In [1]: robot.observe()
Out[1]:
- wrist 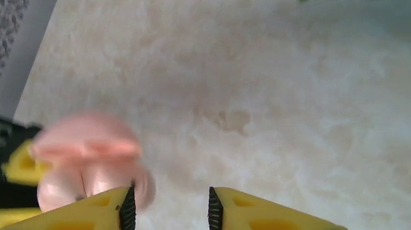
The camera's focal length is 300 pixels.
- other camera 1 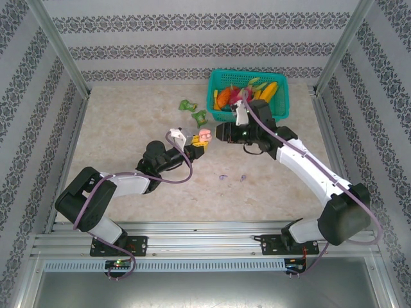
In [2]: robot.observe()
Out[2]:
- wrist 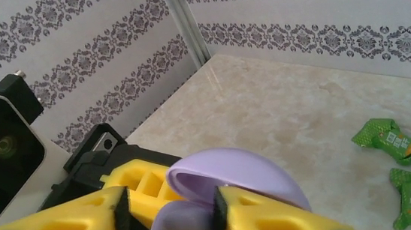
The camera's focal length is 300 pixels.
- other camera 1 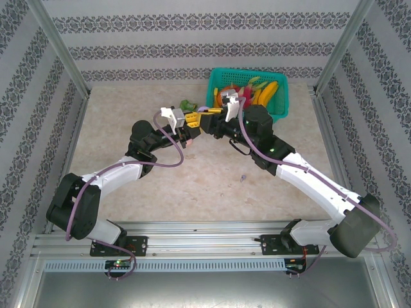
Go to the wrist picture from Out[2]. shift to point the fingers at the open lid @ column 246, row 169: Right by 22 millimeters / up by 11 millimeters
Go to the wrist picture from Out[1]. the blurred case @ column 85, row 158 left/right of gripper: Left
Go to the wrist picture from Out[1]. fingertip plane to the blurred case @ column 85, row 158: 29 millimeters
